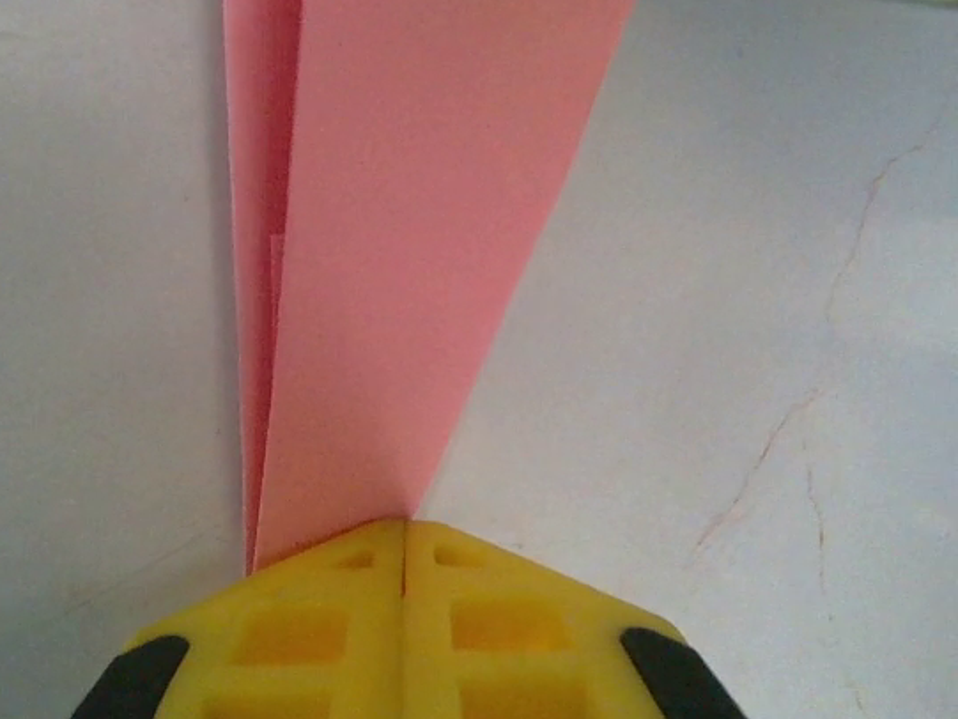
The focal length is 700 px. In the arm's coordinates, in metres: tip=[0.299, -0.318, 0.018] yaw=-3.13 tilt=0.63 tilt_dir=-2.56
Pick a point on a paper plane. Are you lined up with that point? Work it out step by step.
Paper plane: at (409, 231)
Spot straight below the gripper: (396, 553)
Gap right in the image: about 0.000 m
Gap up in the image: about 0.044 m
Image right, in the arm's axes = (cos(yaw), sin(yaw)) = (cos(-3.13), sin(-3.13)) = (-1.000, -0.012)
Image up, in the arm's axes = (-sin(yaw), cos(yaw)) = (0.012, -1.000)
Move = gap right * image right + gap up * image up = 0.000 * (-1.000, -0.012) + 0.044 * (0.012, -1.000) = (0.001, -0.044) m
New position = tip + move = (0.299, -0.318) + (0.001, -0.044) = (0.300, -0.362) m
Distance to move = sqrt(0.001^2 + (-0.044)^2) = 0.044 m
Lined up (within 0.02 m)? 0.044 >= 0.02, so no
